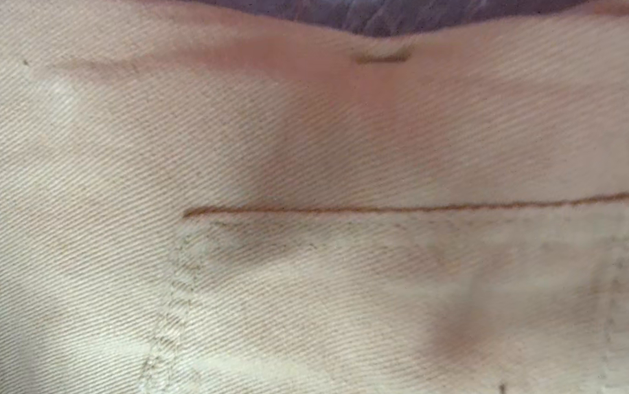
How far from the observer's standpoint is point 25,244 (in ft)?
0.472

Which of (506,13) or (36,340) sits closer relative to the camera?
(506,13)

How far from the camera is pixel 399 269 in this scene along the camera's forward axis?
122 mm

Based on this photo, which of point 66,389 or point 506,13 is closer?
point 506,13

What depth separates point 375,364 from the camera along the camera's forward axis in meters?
0.127

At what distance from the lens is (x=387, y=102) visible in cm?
11.8

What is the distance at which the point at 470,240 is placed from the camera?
4.62 inches

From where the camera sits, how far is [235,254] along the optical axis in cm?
13.0

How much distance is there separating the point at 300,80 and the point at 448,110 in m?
0.038

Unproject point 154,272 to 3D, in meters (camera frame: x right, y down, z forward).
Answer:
(-0.048, 0.021, 0.134)

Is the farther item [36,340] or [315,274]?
[36,340]

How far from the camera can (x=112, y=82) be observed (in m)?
0.129

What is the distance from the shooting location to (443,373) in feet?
0.399

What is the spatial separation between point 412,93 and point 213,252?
0.219ft

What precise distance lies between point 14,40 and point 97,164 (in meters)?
0.045

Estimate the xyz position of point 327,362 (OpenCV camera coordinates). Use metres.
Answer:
(0.003, 0.043, 0.130)

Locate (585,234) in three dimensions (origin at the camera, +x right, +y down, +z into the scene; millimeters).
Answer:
(63, 8, 114)

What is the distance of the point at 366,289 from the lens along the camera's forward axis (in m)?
0.124

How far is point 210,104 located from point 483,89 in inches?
2.71

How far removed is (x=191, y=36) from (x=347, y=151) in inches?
2.05

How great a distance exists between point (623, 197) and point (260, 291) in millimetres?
91
